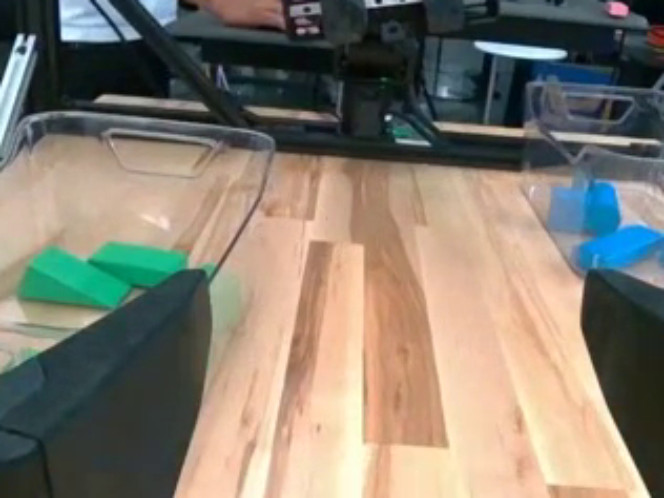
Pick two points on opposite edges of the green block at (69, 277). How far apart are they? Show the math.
True span ≈ 6.2 cm
Endpoints: (26, 271), (126, 285)
Span in the image = √((126 − 26)² + (285 − 271)²) = 101 px
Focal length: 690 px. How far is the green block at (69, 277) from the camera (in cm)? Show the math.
Distance from the camera = focal length × true span / span in the image = 690 × 6.2 / 101 = 42.4 cm
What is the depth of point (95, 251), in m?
0.508
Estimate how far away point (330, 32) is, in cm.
56.7
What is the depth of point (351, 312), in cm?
45.9
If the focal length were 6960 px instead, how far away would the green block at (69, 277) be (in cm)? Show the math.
Distance from the camera = focal length × true span / span in the image = 6960 × 6.2 / 101 = 427.2 cm
